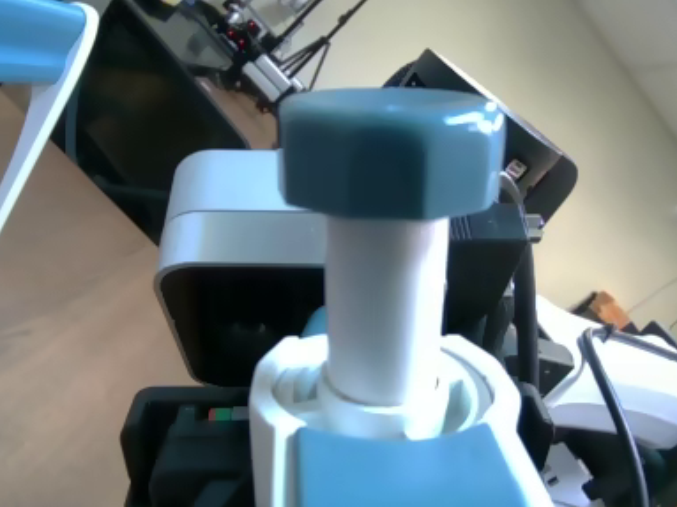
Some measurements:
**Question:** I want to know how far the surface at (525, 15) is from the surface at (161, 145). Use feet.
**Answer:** roughly 13.5 feet

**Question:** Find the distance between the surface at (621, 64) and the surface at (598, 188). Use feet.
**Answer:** roughly 3.3 feet

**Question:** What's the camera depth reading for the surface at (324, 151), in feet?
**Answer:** roughly 0.2 feet

